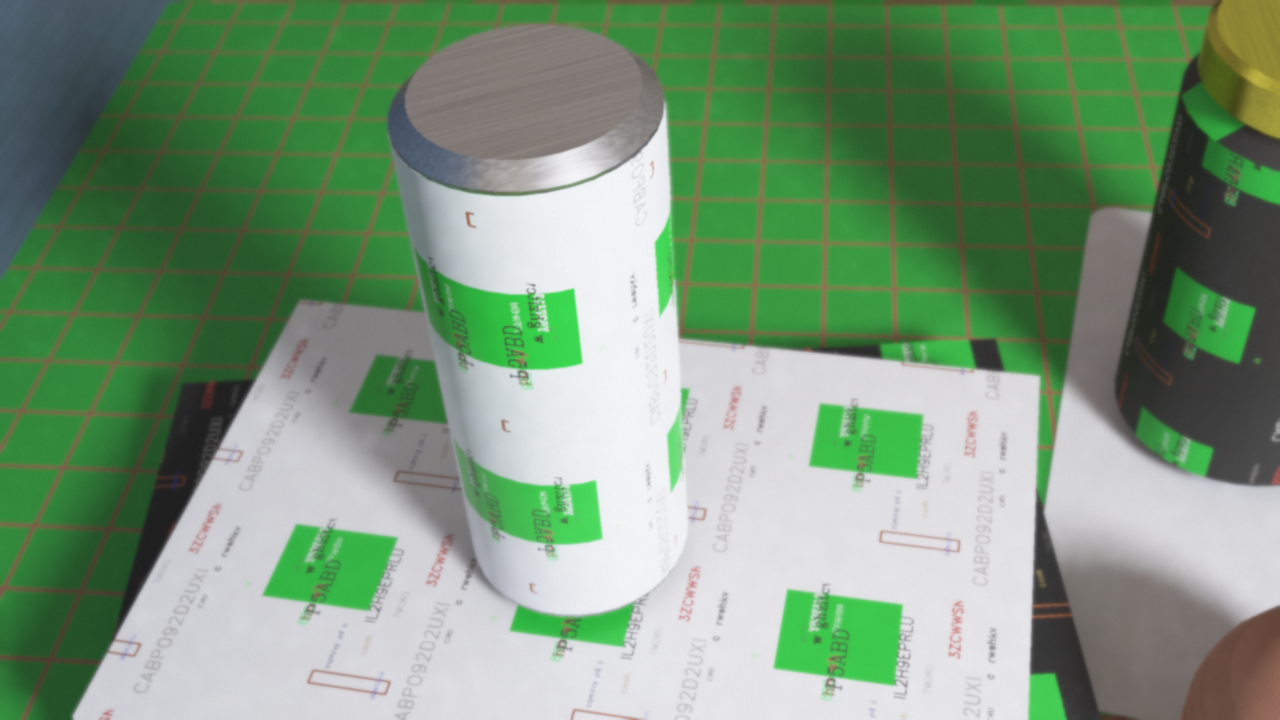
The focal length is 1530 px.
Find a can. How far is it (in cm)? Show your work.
Position in the image: (551, 307)
Opposite edges: (432, 345), (675, 295)
Size in the image = sqrt((675 - 432)^2 + (345 - 295)^2) = 248 px
Real size: about 5.1 cm
Distance from the camera = focal length * real size / size in the image = 1530 * 5.1 / 248 = 31.5 cm
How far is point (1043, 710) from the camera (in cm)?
36.6
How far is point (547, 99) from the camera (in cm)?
28.6
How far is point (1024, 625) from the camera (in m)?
0.356
